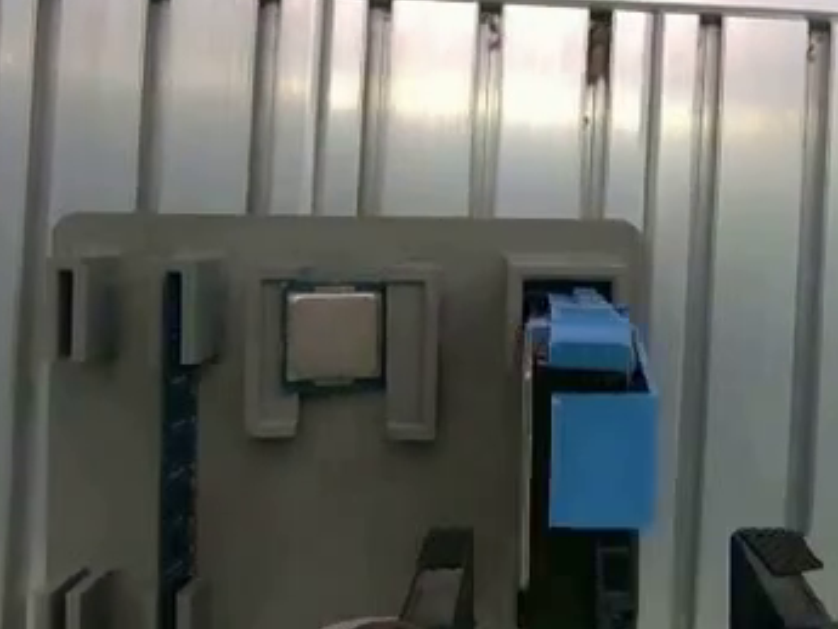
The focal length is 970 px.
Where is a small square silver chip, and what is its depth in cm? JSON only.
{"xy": [333, 333], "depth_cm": 32.8}
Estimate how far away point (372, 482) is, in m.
0.34
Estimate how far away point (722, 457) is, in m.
0.35
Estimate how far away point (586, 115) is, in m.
0.35
